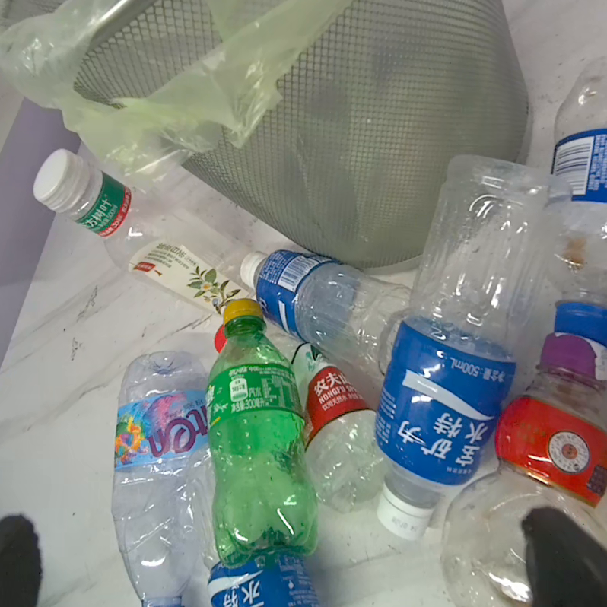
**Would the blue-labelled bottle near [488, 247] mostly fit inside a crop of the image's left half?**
No.

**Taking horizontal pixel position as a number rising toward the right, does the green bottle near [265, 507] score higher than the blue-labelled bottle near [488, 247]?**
No.

